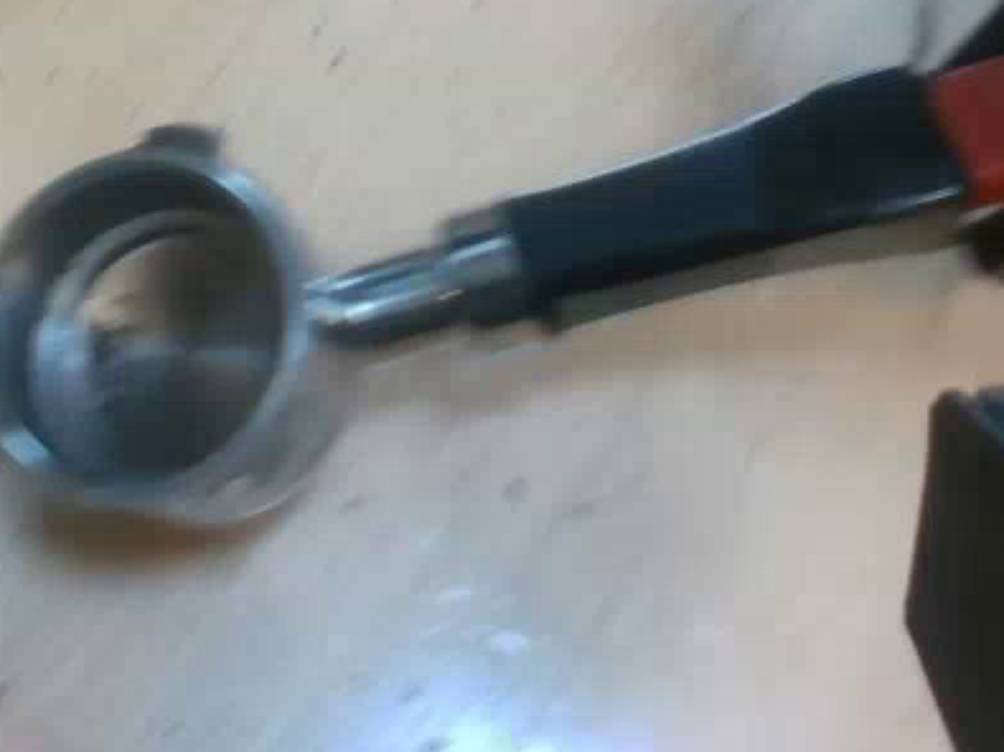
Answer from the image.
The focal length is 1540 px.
Quick one: is the glossy black handle seen at (x=855, y=153) under 3.4 centimetres wide? True or false?
True.
Estimate the physical length of the glossy black handle seen at (x=855, y=153) from the picture. (in centimeters) Use a full sentence.
The span of the glossy black handle seen at (x=855, y=153) along its longest direction is 7.0 centimetres.
Along the viewing direction, how far away is the glossy black handle seen at (x=855, y=153), in centimeters? Use a full sentence.
The glossy black handle seen at (x=855, y=153) lies at roughly 24.2 centimetres from the camera.
